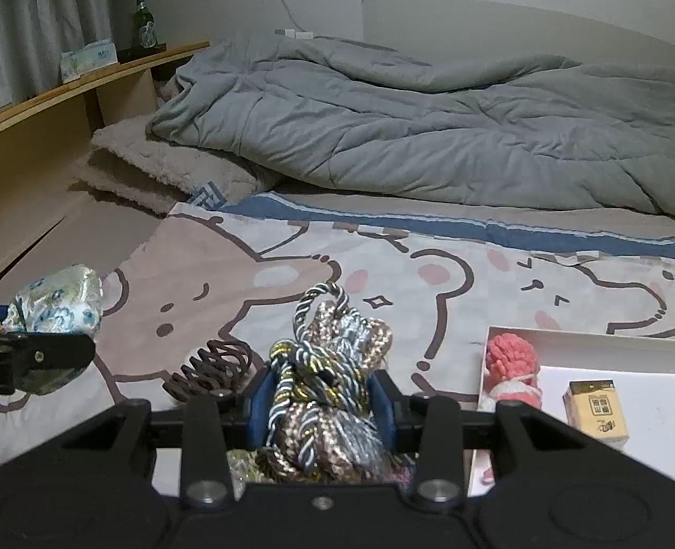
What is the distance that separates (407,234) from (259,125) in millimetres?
377

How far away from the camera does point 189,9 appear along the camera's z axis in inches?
44.27

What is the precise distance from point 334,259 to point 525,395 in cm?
33.8

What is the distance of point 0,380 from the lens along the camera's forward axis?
11.6 cm

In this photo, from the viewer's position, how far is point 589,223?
0.623 meters

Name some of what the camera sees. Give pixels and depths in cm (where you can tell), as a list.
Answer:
- bear-print blanket (265, 251): 60.9 cm
- small tan carton (596, 413): 29.4 cm
- cords (334, 379)
- pink crocheted doll (511, 371): 33.5 cm

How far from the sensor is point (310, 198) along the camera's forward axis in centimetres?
78.5

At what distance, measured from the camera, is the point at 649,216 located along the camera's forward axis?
2.060ft

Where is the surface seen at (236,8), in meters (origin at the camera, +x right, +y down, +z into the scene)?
(-0.338, -0.916, 1.101)

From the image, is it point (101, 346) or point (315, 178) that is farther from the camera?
point (315, 178)

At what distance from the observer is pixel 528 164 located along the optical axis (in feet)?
2.259

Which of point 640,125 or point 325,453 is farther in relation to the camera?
point 640,125

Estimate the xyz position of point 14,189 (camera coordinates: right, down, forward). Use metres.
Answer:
(-0.866, -0.233, 0.780)

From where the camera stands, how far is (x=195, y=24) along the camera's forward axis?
1.160 metres

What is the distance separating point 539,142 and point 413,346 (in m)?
0.551

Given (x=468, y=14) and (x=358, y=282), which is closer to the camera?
(x=358, y=282)

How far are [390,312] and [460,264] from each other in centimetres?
13.8

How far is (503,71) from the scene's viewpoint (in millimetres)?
895
